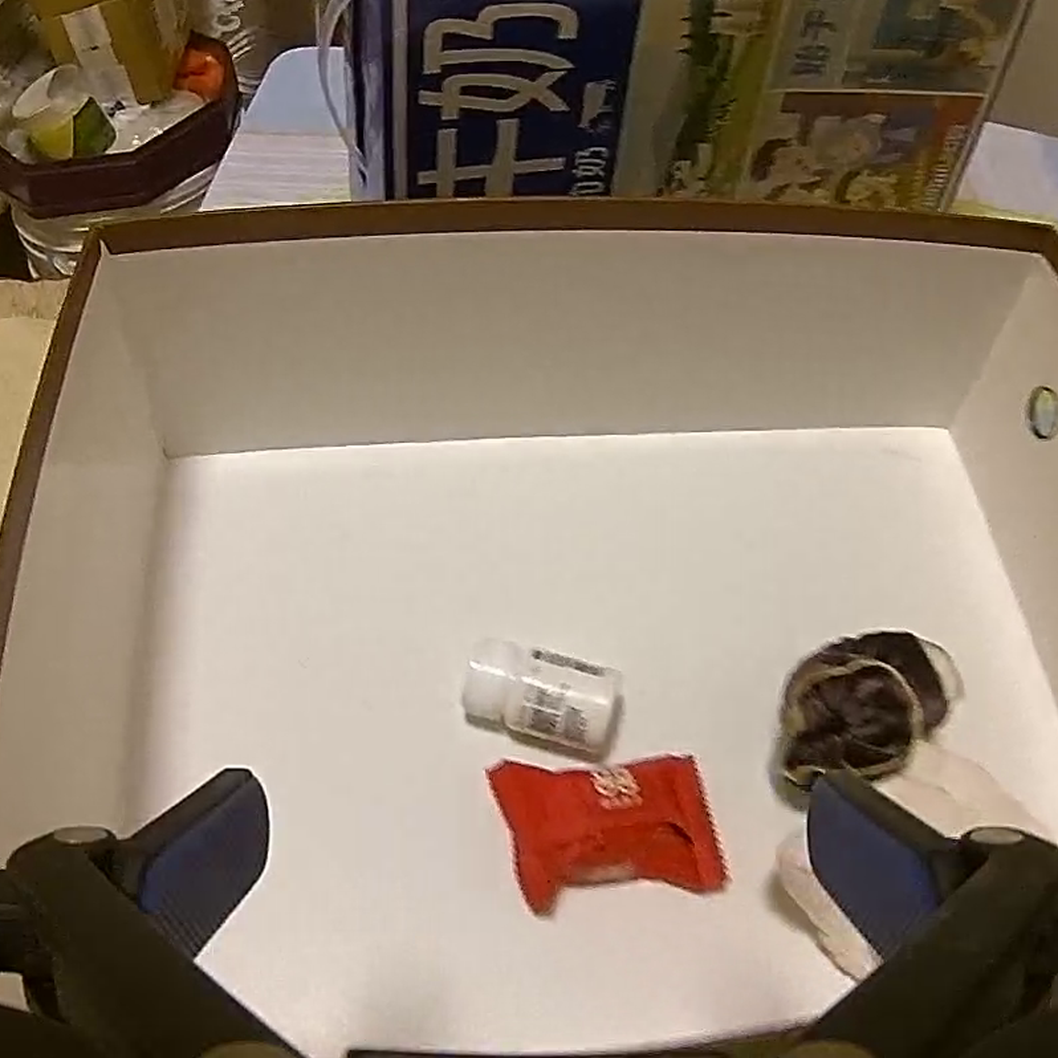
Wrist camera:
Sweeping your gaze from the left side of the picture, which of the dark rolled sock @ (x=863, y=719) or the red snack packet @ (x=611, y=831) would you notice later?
The dark rolled sock
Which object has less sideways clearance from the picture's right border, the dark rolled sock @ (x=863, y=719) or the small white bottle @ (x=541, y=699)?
The dark rolled sock
